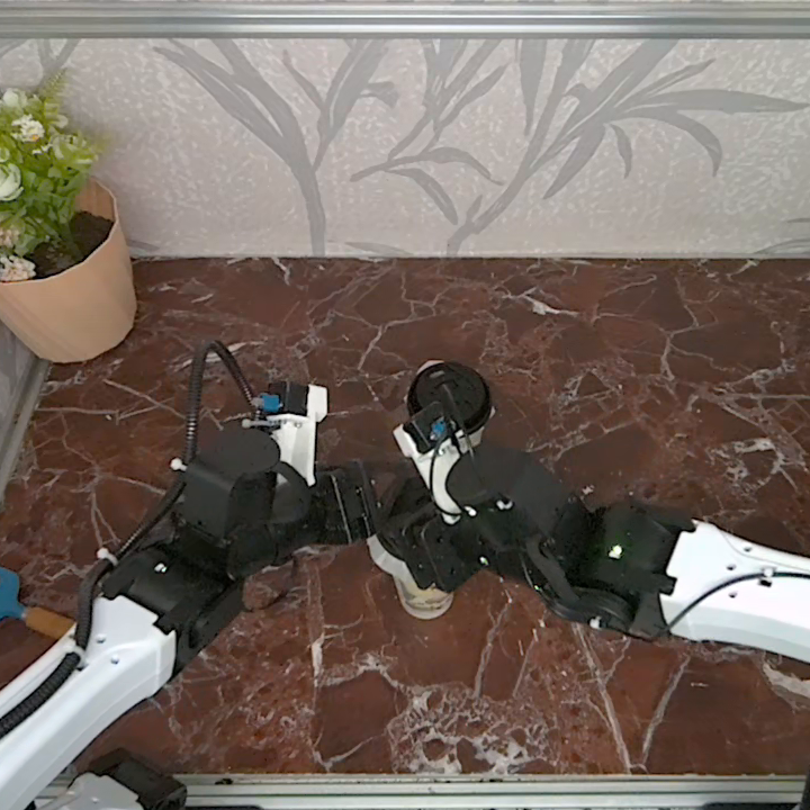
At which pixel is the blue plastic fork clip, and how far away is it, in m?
(0, 604), 0.902 m
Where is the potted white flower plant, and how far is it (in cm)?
(43, 239), 104.2 cm
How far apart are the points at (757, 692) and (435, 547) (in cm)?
42.2
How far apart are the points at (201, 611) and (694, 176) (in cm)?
90.3
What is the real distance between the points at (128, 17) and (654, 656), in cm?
91.9
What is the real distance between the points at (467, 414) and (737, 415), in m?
0.414
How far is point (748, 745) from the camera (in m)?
0.811
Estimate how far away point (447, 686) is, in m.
0.849
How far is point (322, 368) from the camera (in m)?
1.115
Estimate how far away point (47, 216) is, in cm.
99.7
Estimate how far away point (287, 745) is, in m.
0.812
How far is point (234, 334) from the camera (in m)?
1.140
